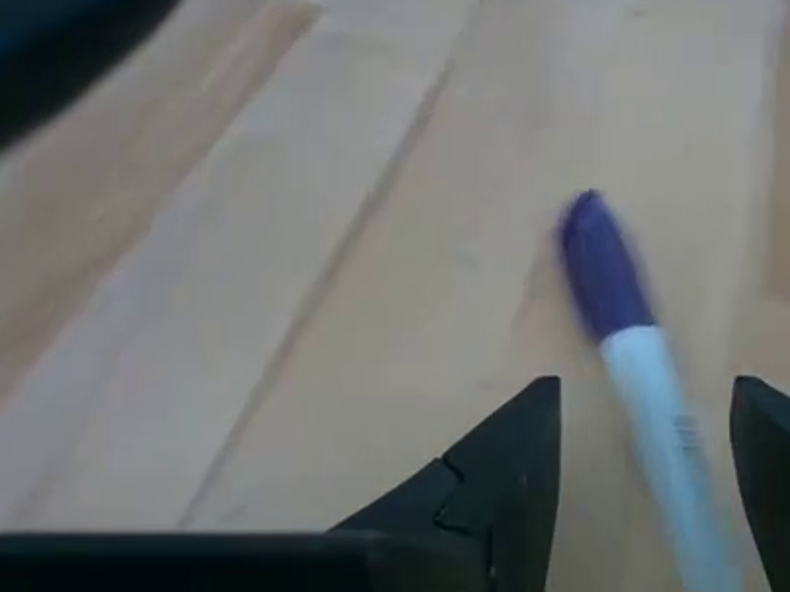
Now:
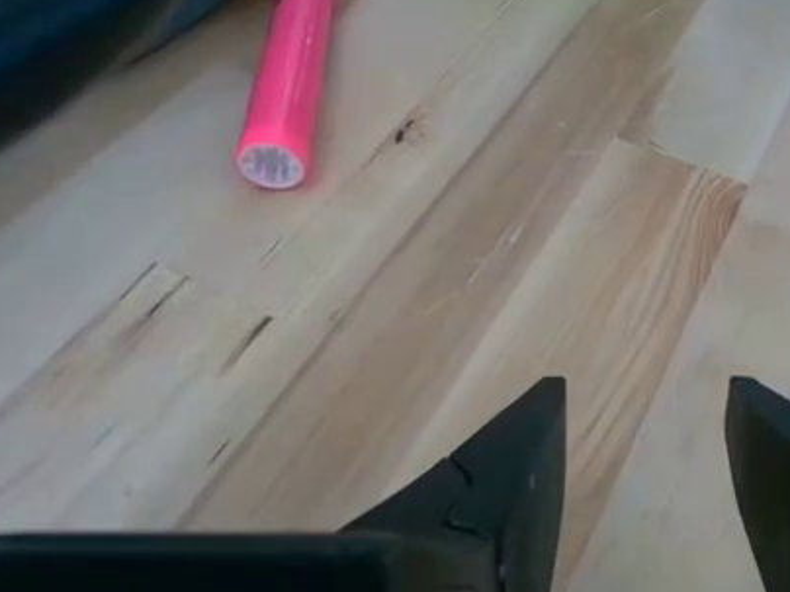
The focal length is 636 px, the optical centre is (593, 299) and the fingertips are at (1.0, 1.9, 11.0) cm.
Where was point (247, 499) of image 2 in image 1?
out of view
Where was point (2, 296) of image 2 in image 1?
out of view
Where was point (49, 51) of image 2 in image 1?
out of view
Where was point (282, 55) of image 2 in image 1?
out of view
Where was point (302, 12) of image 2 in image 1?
out of view
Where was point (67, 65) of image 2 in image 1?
out of view
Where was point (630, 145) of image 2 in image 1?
out of view
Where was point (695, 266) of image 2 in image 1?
[253, 73]
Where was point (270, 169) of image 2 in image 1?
out of view
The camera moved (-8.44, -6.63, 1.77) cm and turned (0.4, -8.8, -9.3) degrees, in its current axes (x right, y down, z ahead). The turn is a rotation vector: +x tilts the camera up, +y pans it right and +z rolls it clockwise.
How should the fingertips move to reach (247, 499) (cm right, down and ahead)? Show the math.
Match in image 1: out of view, so can't triangulate
Depth by eye ≈ 13.4 cm
Right of the camera = (x − centre x) × depth ÷ focal length = (247 − 593) × 13.4 ÷ 636 = -7.3 cm
Down from the camera = (y − centre y) × depth ÷ focal length = (499 − 299) × 13.4 ÷ 636 = 4.2 cm
From the fingertips = (right, down, depth) − fingertips = (-7.3, 4.2, 13.4) − (1.0, 1.9, 11.0) = (-8.3, 2.3, 2.4) cm
Between the fingers? no
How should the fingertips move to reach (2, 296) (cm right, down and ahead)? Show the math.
Match in image 1: out of view, so can't triangulate
Depth by eye ≈ 15.8 cm
Right of the camera ≈ -14.9 cm
Down from the camera ≈ -0.1 cm
From the fingertips = (right, down, depth) − fingertips = (-14.9, -0.1, 15.8) − (1.0, 1.9, 11.0) = (-15.9, -2.0, 4.8) cm
Between the fingers? no
